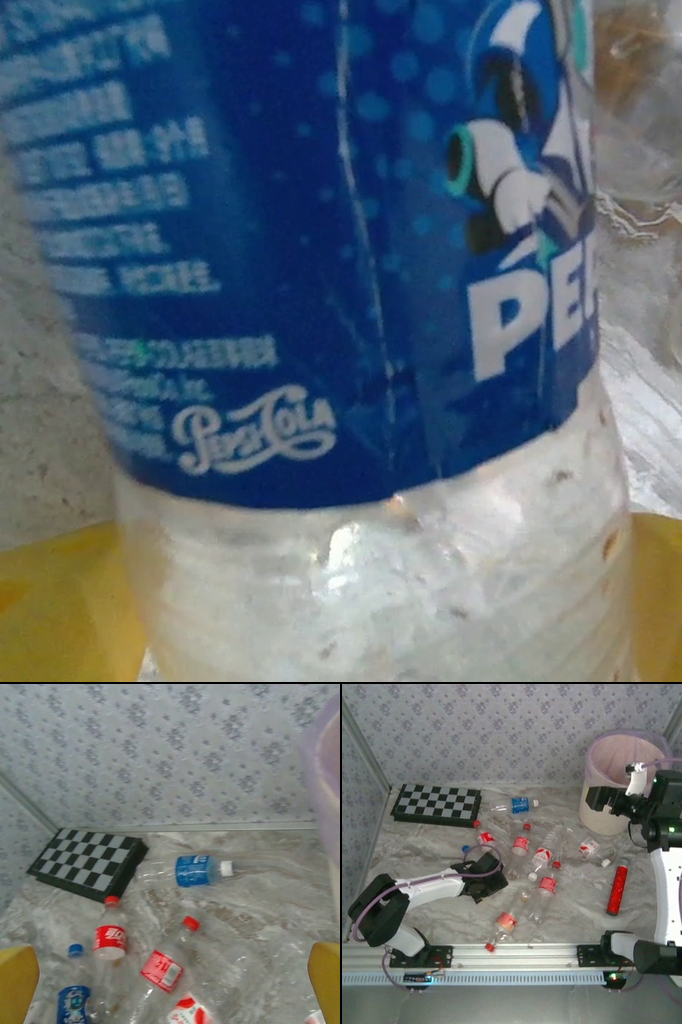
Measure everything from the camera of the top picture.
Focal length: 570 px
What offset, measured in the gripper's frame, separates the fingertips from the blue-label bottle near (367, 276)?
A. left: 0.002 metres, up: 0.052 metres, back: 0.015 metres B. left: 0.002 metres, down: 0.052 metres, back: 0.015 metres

A. left: 0.002 metres, up: 0.052 metres, back: 0.015 metres

